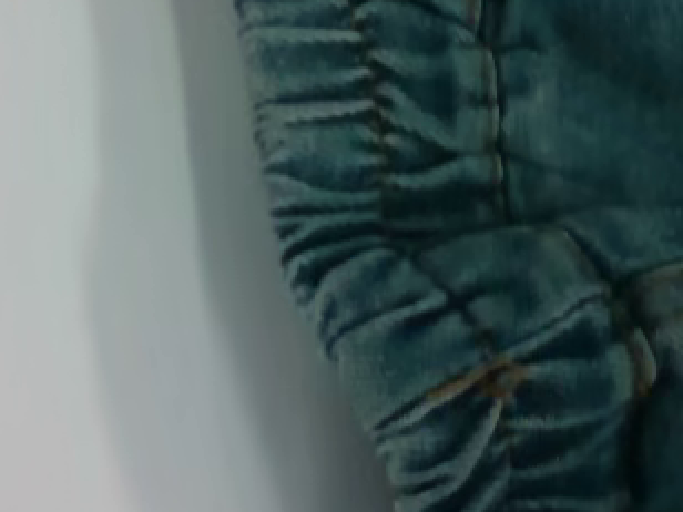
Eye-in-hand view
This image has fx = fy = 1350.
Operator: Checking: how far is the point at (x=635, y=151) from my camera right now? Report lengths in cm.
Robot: about 20.4 cm
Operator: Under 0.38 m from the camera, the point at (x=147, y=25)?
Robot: yep
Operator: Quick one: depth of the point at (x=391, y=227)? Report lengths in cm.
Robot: about 18.9 cm
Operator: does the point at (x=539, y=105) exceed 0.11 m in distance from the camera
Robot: yep
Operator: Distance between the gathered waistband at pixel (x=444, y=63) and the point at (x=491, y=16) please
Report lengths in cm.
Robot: about 1.2 cm
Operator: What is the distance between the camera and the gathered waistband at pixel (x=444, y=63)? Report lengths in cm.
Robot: about 19.4 cm
